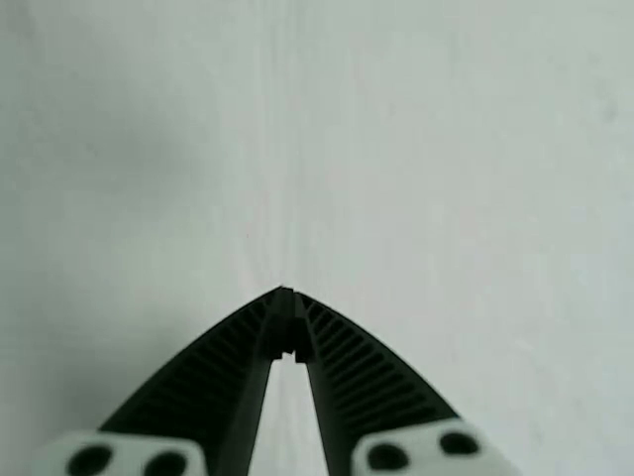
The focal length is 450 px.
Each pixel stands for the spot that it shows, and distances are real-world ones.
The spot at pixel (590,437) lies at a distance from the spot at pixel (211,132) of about 9 inches.
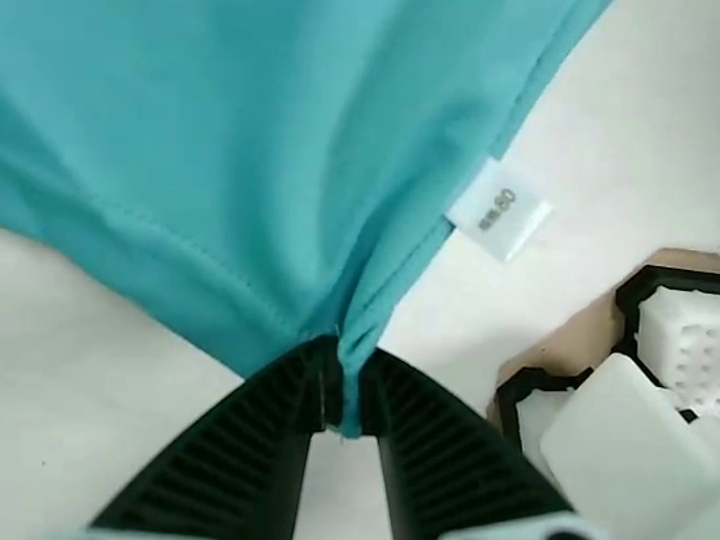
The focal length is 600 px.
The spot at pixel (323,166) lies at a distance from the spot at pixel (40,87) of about 2 inches.
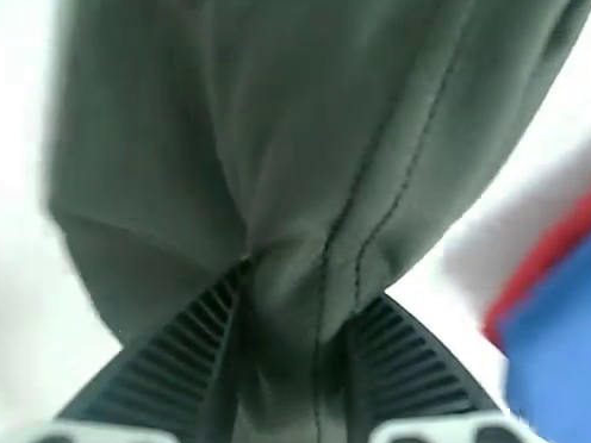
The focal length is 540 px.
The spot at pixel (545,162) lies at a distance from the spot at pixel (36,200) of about 8 inches.
